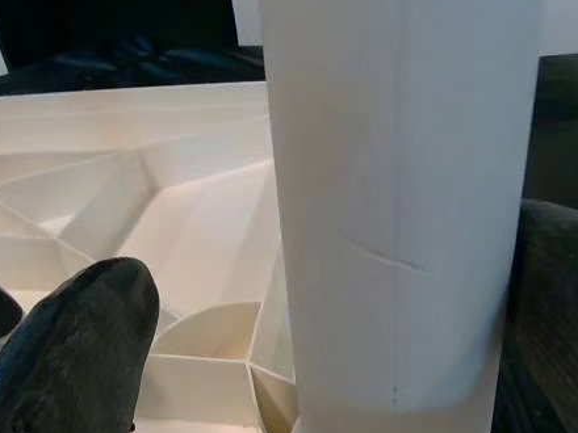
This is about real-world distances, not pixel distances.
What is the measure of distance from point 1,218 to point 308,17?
30.2 centimetres

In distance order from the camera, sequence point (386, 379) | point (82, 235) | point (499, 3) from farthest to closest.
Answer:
point (82, 235) > point (386, 379) > point (499, 3)

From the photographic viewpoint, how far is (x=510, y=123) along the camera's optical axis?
6.8 cm

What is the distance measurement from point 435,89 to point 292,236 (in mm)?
31

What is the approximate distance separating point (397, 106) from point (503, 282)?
36 millimetres

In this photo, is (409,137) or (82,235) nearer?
(409,137)

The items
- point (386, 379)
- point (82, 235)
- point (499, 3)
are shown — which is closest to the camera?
point (499, 3)

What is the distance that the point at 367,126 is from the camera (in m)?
0.066

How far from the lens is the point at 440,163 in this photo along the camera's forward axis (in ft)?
0.219

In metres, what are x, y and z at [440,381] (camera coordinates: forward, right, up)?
(0.085, 0.023, -0.026)

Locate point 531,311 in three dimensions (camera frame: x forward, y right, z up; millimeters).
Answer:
(81, 36, -14)

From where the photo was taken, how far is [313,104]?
67mm

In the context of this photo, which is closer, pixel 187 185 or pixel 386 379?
pixel 386 379

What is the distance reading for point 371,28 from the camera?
0.198ft

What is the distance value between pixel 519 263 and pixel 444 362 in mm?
19

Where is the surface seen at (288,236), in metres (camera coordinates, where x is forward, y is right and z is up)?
(0.083, 0.000, -0.003)

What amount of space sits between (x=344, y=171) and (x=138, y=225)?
0.281m

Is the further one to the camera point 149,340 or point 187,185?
point 187,185

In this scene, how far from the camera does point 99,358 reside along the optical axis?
0.238ft

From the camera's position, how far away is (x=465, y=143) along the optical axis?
66 millimetres

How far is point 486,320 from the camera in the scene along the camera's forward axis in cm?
8.4

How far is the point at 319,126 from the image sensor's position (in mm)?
68

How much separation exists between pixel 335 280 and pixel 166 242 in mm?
252
